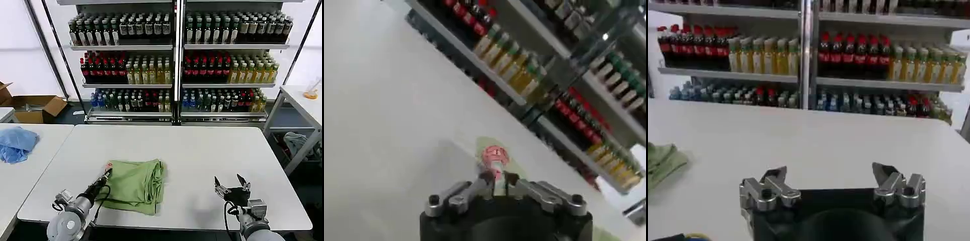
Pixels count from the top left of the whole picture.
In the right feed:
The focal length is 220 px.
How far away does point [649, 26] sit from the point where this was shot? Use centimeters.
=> Roughly 198.8 cm from the viewpoint.
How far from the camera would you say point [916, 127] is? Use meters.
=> Roughly 0.566 m.
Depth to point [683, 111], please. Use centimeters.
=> About 62.8 cm.
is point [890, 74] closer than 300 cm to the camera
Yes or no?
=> Yes.
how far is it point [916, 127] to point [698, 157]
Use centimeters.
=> Approximately 52.1 cm.
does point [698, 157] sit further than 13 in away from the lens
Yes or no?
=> Yes.
